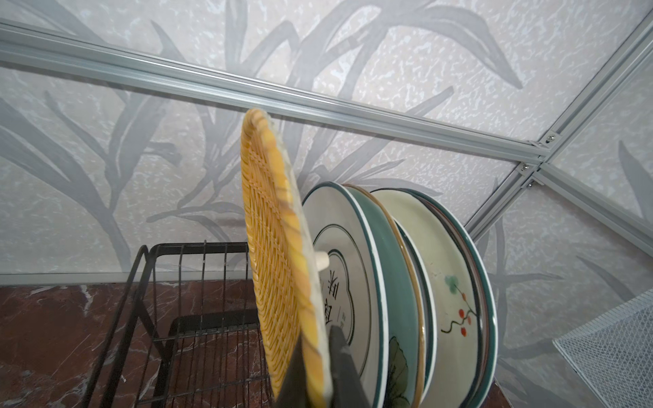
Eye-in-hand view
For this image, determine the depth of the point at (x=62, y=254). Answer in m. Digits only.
0.433

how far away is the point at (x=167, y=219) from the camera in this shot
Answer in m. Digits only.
0.433

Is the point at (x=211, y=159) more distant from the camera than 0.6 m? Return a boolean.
false

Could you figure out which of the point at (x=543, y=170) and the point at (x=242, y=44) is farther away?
point at (x=543, y=170)

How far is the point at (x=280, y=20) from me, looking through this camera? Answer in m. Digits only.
0.283

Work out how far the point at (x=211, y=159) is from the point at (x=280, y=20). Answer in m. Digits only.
0.215

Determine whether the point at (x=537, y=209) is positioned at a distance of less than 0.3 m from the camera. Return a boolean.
false

